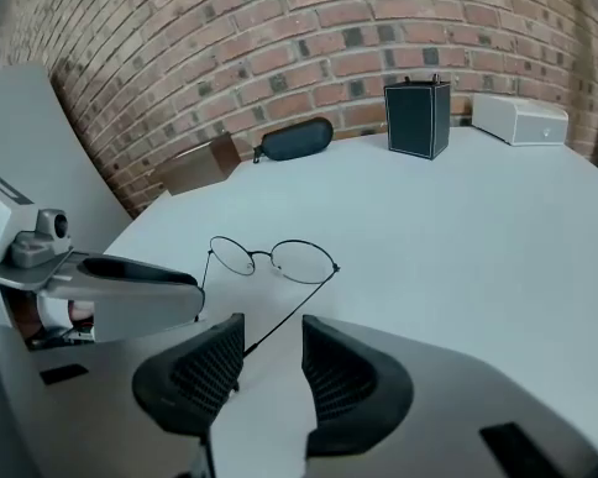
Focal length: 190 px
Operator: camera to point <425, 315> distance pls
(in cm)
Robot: 13.1 cm
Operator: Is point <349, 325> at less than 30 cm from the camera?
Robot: Yep
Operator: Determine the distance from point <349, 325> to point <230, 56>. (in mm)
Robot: 555 mm
